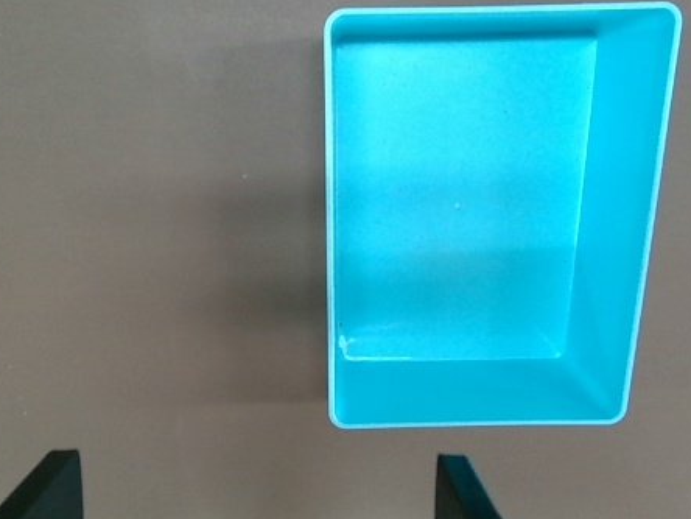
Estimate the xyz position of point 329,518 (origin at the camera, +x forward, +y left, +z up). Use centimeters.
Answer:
(63.3, 1.8, -27.1)

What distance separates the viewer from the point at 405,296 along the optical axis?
22.40 inches

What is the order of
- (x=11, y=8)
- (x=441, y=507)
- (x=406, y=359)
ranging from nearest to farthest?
1. (x=441, y=507)
2. (x=11, y=8)
3. (x=406, y=359)

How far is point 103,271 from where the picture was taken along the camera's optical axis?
1.790ft

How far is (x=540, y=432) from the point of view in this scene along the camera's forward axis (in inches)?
24.28

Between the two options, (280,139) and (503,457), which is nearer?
(280,139)

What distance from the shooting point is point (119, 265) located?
54.5 cm

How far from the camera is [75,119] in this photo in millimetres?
506

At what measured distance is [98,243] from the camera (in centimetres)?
53.8

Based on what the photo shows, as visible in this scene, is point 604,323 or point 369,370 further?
point 369,370

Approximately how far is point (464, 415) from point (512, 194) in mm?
198

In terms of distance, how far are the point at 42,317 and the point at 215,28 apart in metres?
0.312

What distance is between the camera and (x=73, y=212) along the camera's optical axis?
0.529m

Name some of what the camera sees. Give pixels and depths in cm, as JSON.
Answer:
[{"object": "teal bin", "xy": [620, 201], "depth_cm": 49.2}]

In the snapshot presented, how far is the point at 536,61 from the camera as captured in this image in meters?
0.515

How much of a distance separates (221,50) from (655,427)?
1.809 ft

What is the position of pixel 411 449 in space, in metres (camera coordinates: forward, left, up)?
(0.615, -0.066, -0.191)

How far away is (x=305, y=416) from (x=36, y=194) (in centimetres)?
33.0
